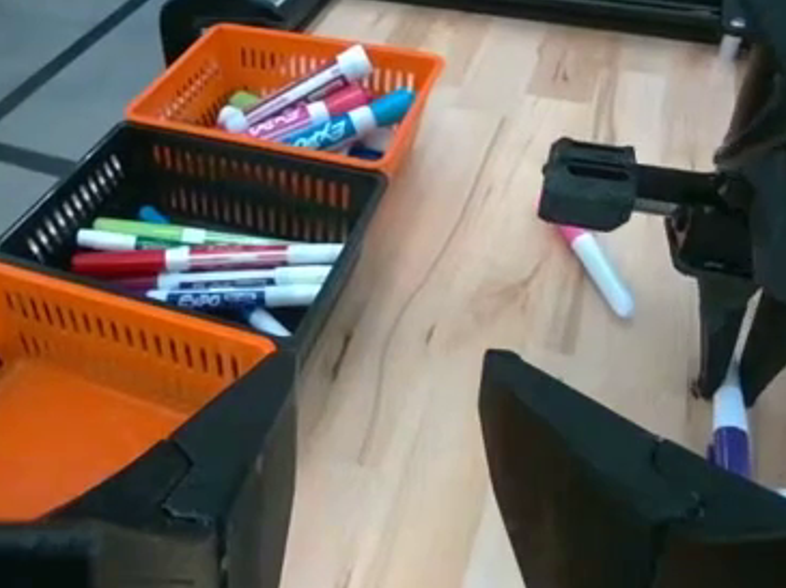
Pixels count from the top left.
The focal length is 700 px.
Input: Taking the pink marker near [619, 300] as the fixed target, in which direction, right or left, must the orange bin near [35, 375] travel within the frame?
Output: Right
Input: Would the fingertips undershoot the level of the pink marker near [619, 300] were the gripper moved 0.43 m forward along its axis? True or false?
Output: False
